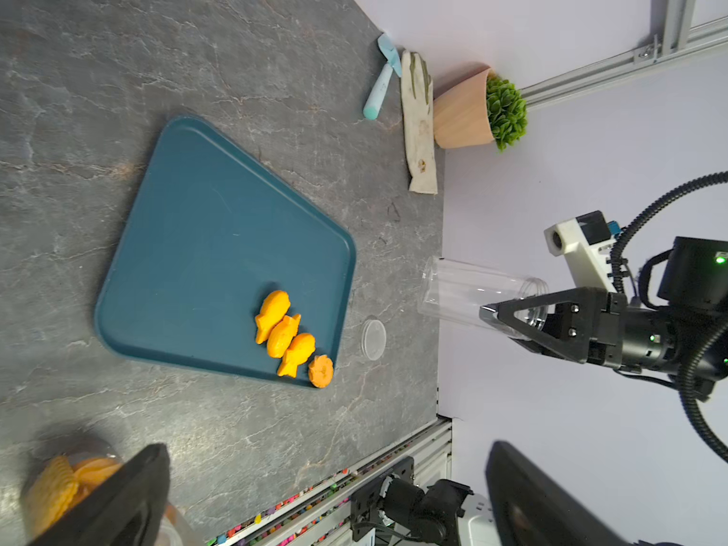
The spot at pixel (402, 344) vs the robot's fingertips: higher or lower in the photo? Higher
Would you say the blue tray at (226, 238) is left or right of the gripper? Left
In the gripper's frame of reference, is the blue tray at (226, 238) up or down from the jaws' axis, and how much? Down 3 cm
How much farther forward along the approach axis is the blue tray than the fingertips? 26 cm
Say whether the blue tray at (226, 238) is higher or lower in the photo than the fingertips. Higher
